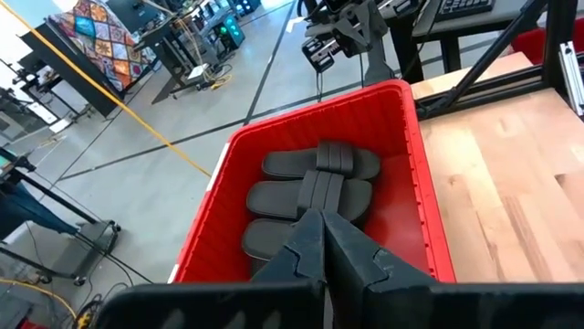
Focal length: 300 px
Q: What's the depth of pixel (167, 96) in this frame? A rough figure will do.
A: 5.0 m.
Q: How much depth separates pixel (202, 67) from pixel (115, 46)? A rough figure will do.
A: 1.2 m.
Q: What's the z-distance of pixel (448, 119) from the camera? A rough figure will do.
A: 0.8 m.
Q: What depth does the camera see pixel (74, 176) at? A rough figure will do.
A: 4.2 m.
